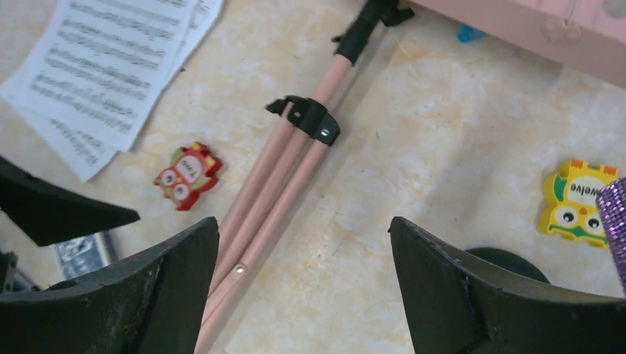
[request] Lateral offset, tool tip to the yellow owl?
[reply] right 23.3 cm
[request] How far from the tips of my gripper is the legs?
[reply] about 16.3 cm
